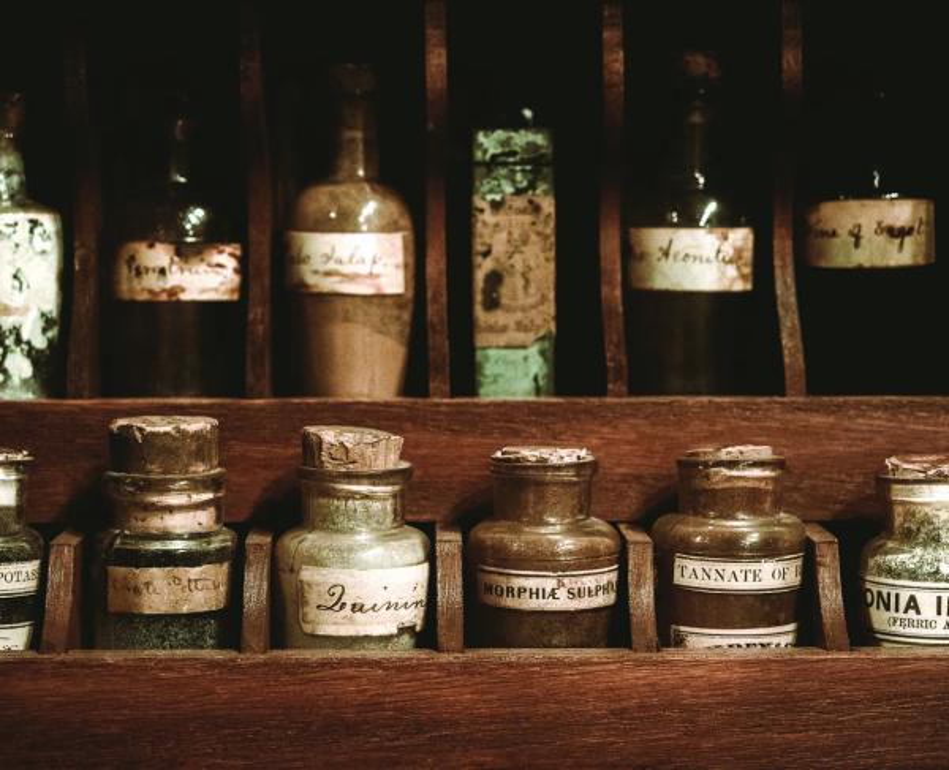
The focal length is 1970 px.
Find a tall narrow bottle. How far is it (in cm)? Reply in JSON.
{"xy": [688, 264], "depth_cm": 51.2}
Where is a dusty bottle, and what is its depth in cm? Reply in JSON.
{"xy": [351, 264], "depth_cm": 50.6}
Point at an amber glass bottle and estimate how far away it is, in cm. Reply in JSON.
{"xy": [729, 554], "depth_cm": 47.9}
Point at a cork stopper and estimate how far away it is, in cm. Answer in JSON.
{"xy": [163, 445], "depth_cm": 47.3}
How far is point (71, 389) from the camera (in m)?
0.502
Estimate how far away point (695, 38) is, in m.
0.553
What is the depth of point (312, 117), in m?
0.558
